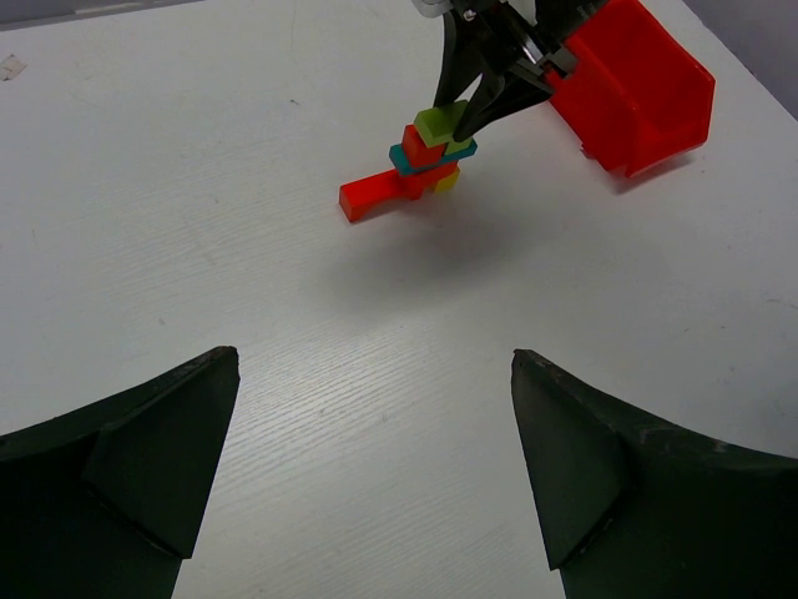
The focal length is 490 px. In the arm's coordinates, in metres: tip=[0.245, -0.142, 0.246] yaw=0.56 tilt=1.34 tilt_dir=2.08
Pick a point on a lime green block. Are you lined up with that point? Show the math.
Lime green block: pixel (437, 124)
Where the gripper would land, going straight down: (323, 466)
Offset right in the image ≈ 0.065 m
Offset up in the image ≈ 0.238 m
Image right, in the arm's axes = (cos(yaw), sin(yaw)) = (cos(0.56), sin(0.56)) = (0.847, 0.531)
Image up, in the arm's axes = (-sin(yaw), cos(yaw)) = (-0.531, 0.847)
Move = offset right × image right + offset up × image up = 0.065 × (0.847, 0.531) + 0.238 × (-0.531, 0.847) = (-0.071, 0.236) m
Goal = tip + move = (0.245, -0.142) + (-0.071, 0.236) = (0.174, 0.094) m
Distance to move = √((-0.071)² + 0.236²) = 0.246 m
Lined up (within 0.02 m)? 0.246 ≥ 0.02, so no
